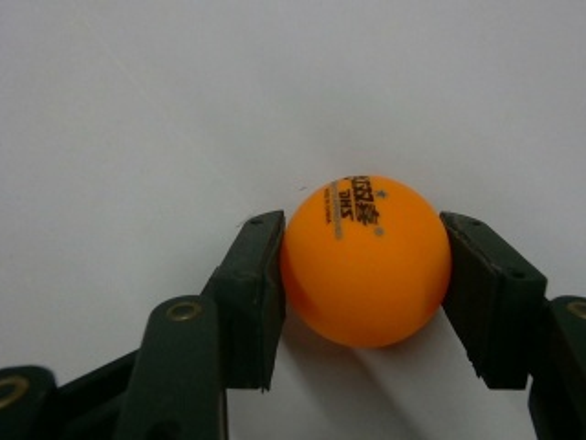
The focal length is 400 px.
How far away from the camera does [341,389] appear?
0.340 feet

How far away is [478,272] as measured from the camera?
70mm

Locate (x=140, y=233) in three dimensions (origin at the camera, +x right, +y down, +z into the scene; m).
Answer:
(-0.043, 0.004, 0.117)

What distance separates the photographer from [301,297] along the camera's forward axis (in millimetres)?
72

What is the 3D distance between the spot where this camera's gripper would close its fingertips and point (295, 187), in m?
0.03

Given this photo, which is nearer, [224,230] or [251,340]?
[251,340]

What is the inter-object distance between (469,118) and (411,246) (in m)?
0.08

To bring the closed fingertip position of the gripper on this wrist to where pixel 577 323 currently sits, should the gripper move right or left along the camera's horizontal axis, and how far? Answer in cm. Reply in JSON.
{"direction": "right", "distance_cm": 2.5}

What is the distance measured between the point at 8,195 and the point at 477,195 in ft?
0.46

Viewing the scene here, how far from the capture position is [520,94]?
0.428 feet

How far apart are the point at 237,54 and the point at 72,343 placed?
10.0 centimetres

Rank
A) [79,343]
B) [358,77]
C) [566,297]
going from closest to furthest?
[566,297] → [79,343] → [358,77]

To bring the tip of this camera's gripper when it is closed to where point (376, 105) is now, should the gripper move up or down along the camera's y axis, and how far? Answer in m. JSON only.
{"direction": "up", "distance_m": 0.044}

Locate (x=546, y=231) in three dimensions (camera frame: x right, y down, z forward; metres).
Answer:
(0.078, 0.004, 0.116)

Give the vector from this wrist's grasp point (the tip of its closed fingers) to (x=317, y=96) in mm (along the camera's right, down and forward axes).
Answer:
(-11, -47, 19)

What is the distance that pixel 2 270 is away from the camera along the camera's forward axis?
11.5cm

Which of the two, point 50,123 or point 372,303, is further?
point 50,123

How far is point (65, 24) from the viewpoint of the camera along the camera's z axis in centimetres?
13.9

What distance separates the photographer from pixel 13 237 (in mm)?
117

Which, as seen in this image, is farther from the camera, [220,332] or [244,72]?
[244,72]

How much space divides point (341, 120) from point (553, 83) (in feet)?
0.26

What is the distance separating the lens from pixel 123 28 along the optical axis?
0.14 metres

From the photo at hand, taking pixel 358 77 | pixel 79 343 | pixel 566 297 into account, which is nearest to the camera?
pixel 566 297

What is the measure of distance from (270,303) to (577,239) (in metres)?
0.10

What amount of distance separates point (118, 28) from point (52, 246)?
0.08m

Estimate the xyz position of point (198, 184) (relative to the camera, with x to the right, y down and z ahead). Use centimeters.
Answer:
(-2.8, -1.1, 12.2)

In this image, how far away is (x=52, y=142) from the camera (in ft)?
0.41
